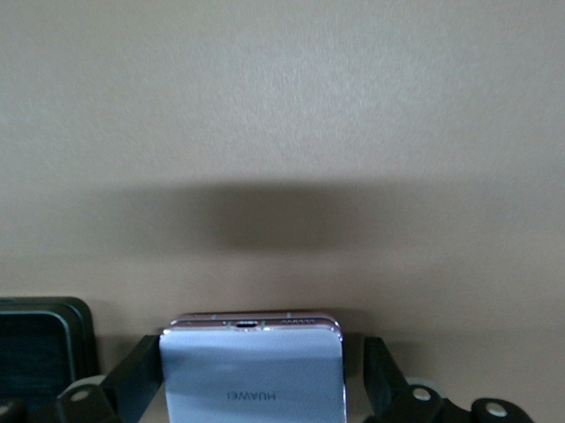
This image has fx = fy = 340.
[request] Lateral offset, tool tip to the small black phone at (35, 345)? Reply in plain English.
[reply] I need to move sideways to line up with the small black phone at (35, 345), and the move is 95 mm to the left.
